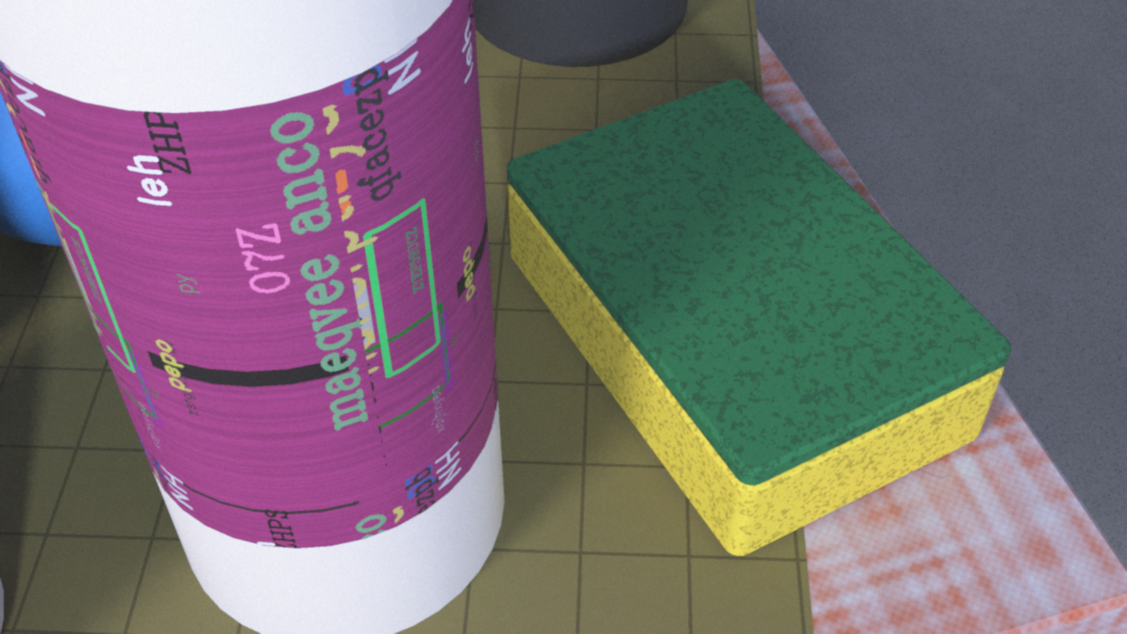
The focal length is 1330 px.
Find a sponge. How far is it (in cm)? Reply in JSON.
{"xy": [750, 311], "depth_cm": 31.1}
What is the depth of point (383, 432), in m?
0.243
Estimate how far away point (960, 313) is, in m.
0.311
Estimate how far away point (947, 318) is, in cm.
31.0
